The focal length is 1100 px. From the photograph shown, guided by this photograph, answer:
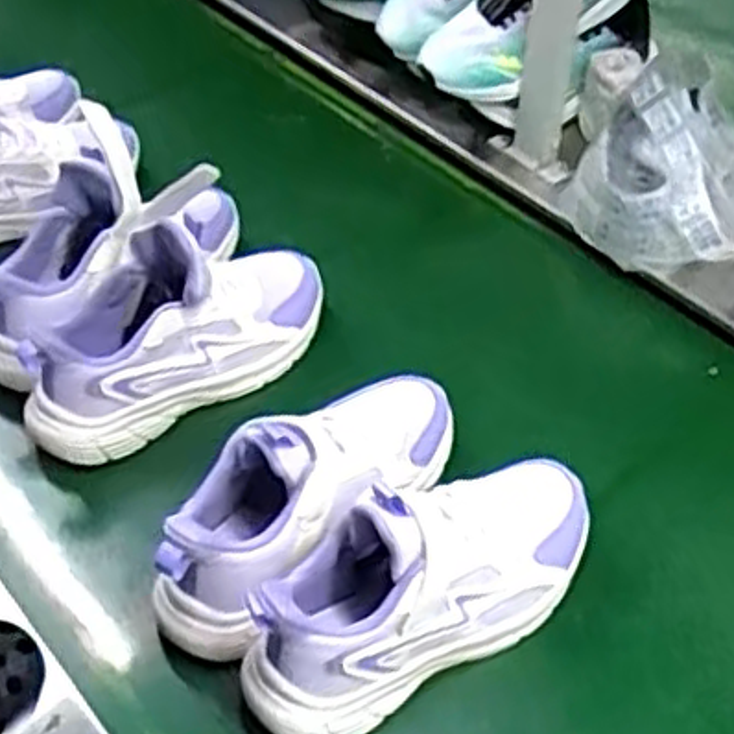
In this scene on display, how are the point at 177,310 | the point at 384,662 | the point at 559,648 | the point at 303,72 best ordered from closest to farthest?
the point at 384,662 → the point at 559,648 → the point at 177,310 → the point at 303,72

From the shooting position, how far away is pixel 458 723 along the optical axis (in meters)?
0.669

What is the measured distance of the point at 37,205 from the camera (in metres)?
0.957

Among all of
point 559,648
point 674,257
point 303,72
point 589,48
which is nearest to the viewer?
point 559,648

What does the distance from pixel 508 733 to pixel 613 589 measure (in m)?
0.128

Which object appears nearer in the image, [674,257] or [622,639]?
[622,639]

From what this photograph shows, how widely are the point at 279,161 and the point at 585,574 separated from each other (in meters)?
0.648

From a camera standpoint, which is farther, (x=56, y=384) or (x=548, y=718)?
(x=56, y=384)

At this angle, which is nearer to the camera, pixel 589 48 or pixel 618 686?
pixel 618 686

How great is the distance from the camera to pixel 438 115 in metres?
1.115

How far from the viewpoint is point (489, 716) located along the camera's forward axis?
672 mm

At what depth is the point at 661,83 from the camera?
96.1 cm

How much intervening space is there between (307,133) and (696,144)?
0.439 meters

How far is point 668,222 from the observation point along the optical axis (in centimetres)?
89.9

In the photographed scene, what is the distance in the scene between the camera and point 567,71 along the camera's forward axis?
0.974 metres

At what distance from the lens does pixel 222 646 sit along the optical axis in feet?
2.237

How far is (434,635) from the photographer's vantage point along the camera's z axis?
65.3cm

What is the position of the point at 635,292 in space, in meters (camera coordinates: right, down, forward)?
(0.235, -0.065, 0.952)

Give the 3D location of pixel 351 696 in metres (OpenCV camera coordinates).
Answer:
(-0.009, 0.189, 0.638)

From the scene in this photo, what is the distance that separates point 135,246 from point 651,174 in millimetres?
430

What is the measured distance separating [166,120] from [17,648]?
737mm

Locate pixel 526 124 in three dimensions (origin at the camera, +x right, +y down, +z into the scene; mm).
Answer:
(149, -227, 1013)

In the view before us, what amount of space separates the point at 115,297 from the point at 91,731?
315 mm
